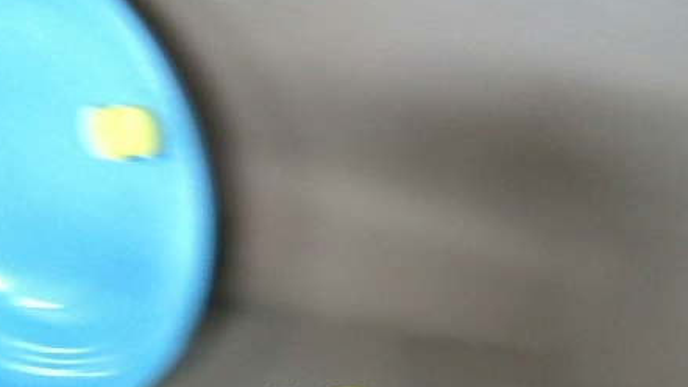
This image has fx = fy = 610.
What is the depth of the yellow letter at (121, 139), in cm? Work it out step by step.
Physical size ≈ 2.0 cm
Opposite edges: (121, 105), (121, 159)
Apparent size = 159 - 105 = 54 px
Depth = focal length × physical size / apparent size = 610 × 2.0 / 54 = 22.6 cm
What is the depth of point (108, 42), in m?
0.208
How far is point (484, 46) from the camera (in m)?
0.185
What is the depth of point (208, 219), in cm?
20.2
